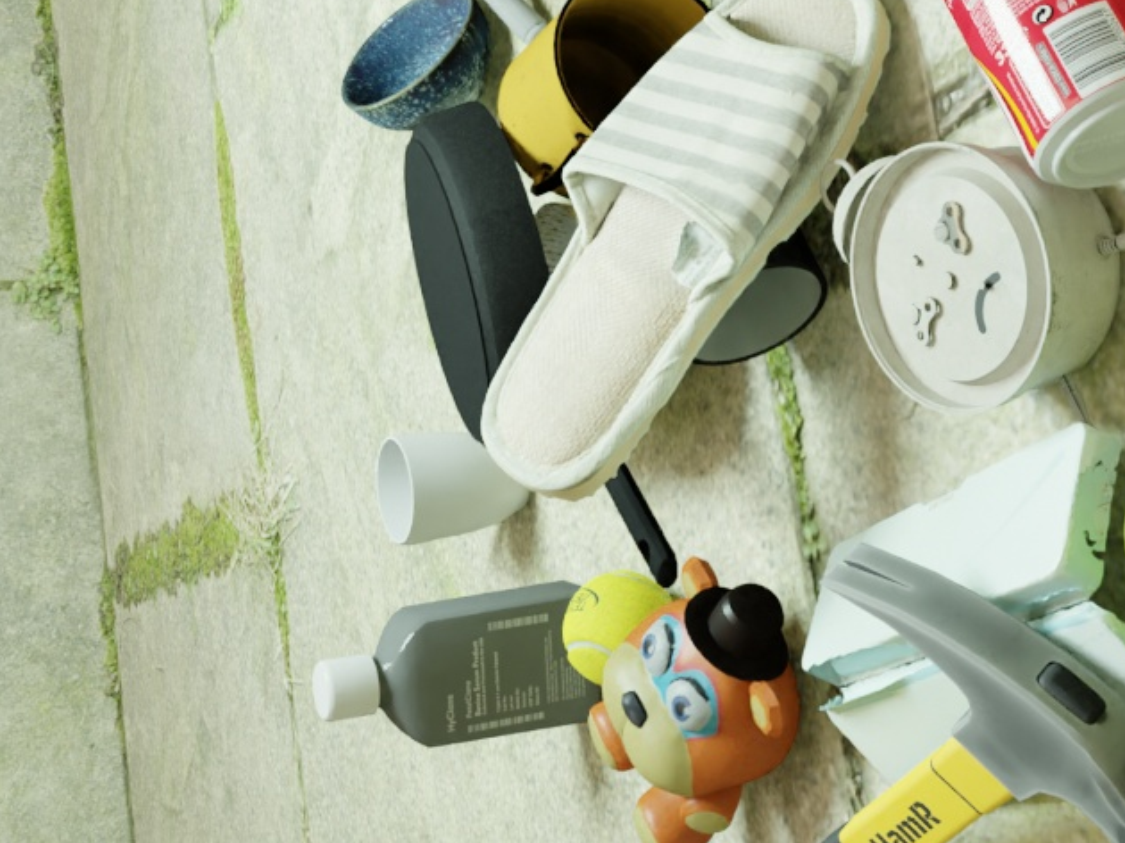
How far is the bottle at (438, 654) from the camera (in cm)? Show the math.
Opposite edges: (313, 699), (567, 655)
Actual size ≈ 15.7 cm
Size in pixels = √((567 − 313)² + (699 − 655)²) = 258 px
Focal length ≈ 1640 px
Distance = focal length × actual size / size in pixels = 1640 × 15.7 / 258 = 99.8 cm
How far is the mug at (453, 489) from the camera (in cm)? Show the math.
Opposite edges: (375, 490), (528, 491)
Actual size ≈ 10.4 cm
Size in pixels = √((528 − 375)² + (491 − 490)²) = 153 px
Distance = focal length × actual size / size in pixels = 1640 × 10.4 / 153 = 111.5 cm
